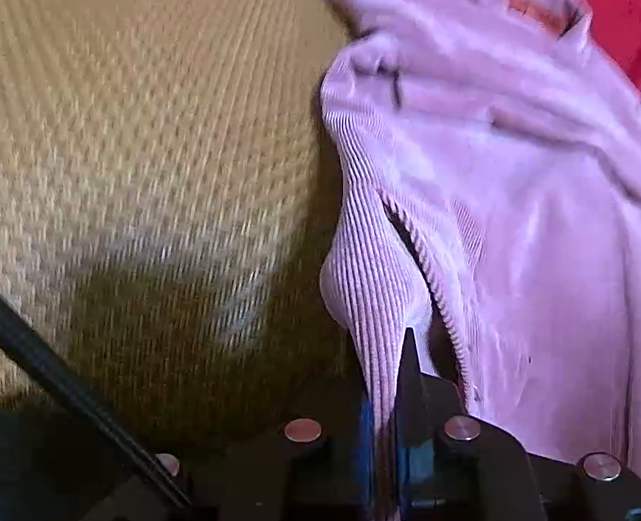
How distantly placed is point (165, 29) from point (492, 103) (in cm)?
23.3

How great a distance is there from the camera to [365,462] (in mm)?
80

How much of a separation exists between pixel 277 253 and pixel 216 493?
0.153 m

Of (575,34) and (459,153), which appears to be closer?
(459,153)

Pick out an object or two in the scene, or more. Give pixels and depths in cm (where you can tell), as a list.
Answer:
- woven mat (94, 129): 20.3 cm
- pink corduroy jacket (529, 188)

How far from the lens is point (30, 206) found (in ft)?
0.580

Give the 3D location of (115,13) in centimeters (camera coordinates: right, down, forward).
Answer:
(-14.1, -15.7, 24.5)

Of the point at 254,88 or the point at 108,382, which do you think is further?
the point at 254,88

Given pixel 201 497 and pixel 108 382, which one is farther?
pixel 108 382

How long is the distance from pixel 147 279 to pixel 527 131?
0.904ft

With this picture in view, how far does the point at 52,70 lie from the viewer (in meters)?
0.207

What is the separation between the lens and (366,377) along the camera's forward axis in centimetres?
11.0

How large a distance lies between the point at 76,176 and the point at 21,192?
0.095 feet

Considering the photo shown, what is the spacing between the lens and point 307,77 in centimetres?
28.2

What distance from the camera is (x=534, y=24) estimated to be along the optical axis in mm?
403

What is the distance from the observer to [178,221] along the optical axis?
0.204m

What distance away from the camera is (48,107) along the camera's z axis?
0.647ft

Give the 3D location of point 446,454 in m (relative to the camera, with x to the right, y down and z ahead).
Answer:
(0.022, 0.037, 0.077)
